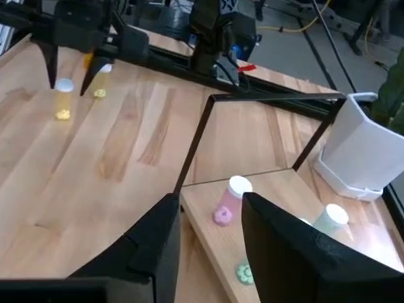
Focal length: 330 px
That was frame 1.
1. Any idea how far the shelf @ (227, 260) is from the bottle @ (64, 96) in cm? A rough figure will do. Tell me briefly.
Estimated: 32 centimetres.
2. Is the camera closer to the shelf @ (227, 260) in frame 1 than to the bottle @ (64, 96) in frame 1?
Yes.
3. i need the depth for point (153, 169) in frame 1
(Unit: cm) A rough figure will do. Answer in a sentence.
Point (153, 169) in frame 1 sits about 47 centimetres away.
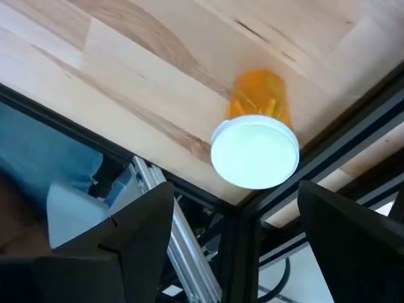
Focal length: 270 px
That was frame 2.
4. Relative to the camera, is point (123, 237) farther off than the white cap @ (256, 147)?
No.
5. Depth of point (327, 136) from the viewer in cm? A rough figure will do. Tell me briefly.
Looks like 19 centimetres.
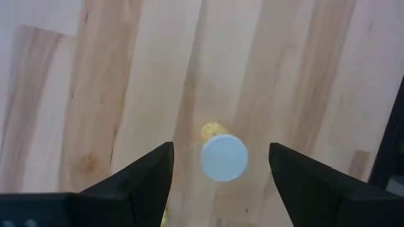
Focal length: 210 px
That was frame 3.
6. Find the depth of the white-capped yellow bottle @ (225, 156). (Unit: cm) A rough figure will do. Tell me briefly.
Around 11 centimetres.
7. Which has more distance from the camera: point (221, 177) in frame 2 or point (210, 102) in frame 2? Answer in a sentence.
I think point (221, 177) in frame 2.
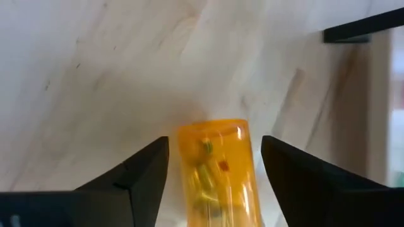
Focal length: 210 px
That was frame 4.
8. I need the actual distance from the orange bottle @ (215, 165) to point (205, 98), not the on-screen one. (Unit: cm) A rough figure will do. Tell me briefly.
Around 4 centimetres, point to point.
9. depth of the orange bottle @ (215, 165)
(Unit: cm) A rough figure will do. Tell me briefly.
Somewhere near 10 centimetres.
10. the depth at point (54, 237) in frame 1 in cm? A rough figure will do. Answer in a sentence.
The camera is 34 centimetres from point (54, 237) in frame 1.
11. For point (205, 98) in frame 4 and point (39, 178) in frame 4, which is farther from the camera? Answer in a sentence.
Point (205, 98) in frame 4 lies farther out.
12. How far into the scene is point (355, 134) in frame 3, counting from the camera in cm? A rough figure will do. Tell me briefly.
Roughly 18 centimetres.
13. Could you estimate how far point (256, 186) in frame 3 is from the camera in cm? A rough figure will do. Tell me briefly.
Estimated at 18 centimetres.
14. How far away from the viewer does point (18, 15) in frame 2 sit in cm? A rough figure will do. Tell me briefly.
Looks like 19 centimetres.
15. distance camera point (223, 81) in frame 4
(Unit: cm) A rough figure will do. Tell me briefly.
Around 13 centimetres.
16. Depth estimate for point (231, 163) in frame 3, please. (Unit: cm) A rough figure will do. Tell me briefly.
Somewhere near 11 centimetres.
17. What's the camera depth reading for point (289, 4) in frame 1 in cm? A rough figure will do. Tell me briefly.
Roughly 457 centimetres.
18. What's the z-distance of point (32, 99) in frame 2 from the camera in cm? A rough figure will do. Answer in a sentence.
It's 24 centimetres away.
